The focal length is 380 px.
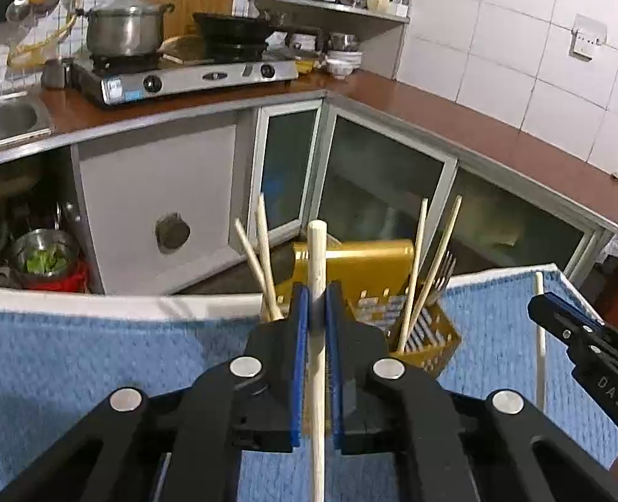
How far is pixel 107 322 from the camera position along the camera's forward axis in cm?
38.5

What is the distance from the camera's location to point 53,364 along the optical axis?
326mm

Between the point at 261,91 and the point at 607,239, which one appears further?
the point at 261,91

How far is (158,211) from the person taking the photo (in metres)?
1.145

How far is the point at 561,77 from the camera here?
3.868ft

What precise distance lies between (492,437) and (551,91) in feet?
5.379

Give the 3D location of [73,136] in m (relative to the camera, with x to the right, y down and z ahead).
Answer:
(-0.549, -0.246, 0.743)

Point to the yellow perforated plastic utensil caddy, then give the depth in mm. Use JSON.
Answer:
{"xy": [366, 264], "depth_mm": 312}

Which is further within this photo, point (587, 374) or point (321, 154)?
point (321, 154)

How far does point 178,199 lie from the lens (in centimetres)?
118.2

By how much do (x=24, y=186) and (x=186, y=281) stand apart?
2.270 feet

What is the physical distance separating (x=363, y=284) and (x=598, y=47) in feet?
4.901

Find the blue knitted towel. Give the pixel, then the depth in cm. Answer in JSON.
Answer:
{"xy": [36, 394], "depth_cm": 29.3}

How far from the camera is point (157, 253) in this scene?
1.235 m

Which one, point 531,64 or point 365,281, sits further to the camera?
point 531,64

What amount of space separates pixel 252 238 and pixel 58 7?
113.4 centimetres

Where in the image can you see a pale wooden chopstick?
(316,401)

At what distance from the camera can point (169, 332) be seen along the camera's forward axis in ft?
1.316

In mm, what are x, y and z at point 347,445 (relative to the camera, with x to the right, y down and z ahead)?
(7, 40, 71)

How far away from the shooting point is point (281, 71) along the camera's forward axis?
120.1cm
